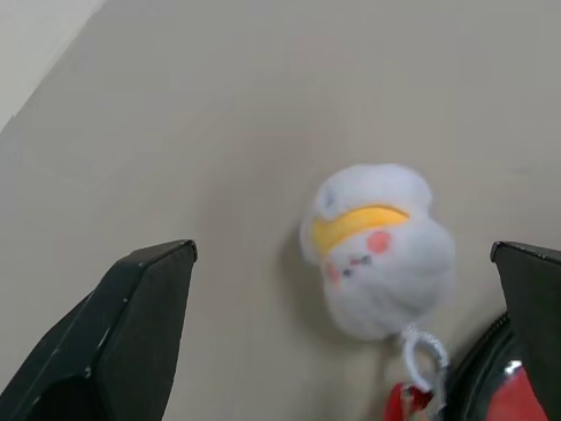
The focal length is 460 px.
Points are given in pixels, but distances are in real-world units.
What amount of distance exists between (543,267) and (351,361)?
0.368 feet

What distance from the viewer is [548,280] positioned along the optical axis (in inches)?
3.09

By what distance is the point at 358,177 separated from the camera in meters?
0.192

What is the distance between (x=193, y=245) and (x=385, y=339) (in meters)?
0.106

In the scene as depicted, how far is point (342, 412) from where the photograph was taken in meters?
0.173

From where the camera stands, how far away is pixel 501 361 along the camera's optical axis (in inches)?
6.00

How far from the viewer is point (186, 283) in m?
0.100

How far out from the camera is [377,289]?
0.559 feet

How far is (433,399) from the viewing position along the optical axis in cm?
16.0

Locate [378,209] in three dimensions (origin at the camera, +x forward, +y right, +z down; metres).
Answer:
(0.177, 0.039, 0.000)

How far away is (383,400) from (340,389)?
1.7cm

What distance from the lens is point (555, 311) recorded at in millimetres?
76

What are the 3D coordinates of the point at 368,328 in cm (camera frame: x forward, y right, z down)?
(17.6, 3.5, 4.7)

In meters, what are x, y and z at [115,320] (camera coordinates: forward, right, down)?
(0.067, -0.024, 0.016)

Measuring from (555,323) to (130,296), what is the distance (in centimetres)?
7.2

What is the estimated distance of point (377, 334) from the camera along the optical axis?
17.6 cm

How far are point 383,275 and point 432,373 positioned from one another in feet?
0.137
